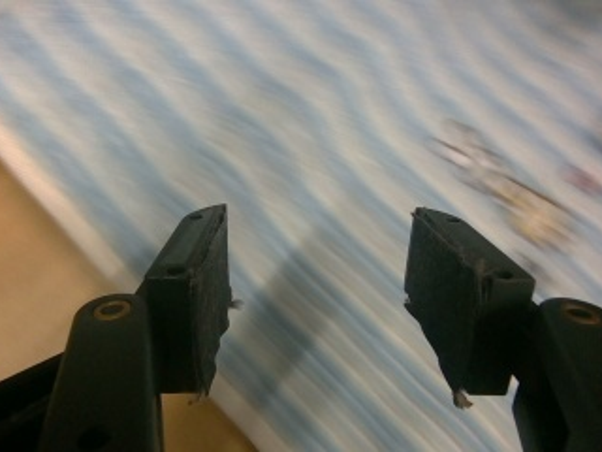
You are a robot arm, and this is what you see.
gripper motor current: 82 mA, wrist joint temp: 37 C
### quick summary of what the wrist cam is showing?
Two worn black gripper jaws are open over a blurry striped cloth on a tan surface, with a few indistinct small items off to the right.

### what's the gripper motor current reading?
The gripper motor current is 82 mA.

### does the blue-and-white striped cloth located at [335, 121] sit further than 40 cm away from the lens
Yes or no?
No.

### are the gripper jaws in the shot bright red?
No, the gripper jaws are black.

